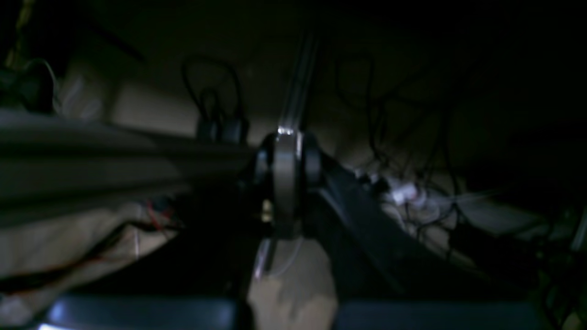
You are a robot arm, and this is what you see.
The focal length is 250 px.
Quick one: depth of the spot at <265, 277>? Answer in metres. about 0.411 metres
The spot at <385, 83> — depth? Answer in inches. about 14.9 inches
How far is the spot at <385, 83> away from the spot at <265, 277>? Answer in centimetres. about 36.1 centimetres
